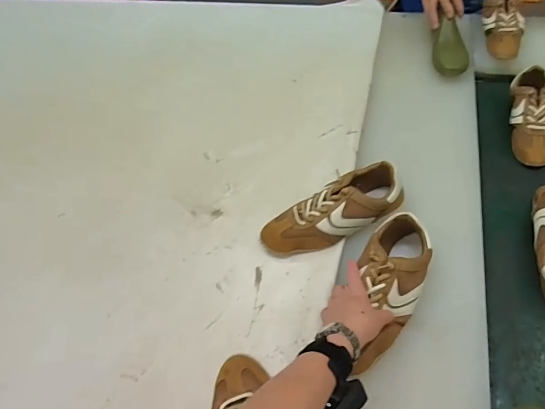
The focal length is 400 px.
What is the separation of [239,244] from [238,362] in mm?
216

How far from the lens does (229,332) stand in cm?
61.0

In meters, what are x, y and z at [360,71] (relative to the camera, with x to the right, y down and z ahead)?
(0.228, -0.337, 1.013)

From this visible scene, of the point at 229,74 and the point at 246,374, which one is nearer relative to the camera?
the point at 246,374

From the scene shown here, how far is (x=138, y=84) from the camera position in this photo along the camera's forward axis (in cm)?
98.6

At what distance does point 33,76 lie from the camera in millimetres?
1061

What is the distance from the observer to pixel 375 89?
0.975m

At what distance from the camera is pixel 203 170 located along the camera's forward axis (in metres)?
0.838

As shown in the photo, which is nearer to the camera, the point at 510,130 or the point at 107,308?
the point at 107,308

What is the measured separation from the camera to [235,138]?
3.037ft

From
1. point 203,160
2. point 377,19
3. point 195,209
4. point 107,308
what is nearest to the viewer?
point 107,308

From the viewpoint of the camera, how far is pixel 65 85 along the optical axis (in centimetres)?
99.5

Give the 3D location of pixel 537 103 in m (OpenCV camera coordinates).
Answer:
(0.554, -0.215, 0.770)

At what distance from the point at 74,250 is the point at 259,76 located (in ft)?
1.979

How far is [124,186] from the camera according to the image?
78.9 cm

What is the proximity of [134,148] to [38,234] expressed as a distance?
0.798 feet

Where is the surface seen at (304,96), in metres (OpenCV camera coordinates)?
(0.085, -0.266, 1.008)

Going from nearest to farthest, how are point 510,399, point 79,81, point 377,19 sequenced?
point 510,399 < point 79,81 < point 377,19

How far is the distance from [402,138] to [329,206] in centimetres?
31.5

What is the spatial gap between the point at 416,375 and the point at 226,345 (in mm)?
279

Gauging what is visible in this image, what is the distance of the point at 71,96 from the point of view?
3.159 ft

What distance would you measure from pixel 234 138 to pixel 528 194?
62.9 centimetres

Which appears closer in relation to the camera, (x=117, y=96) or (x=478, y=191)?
(x=478, y=191)
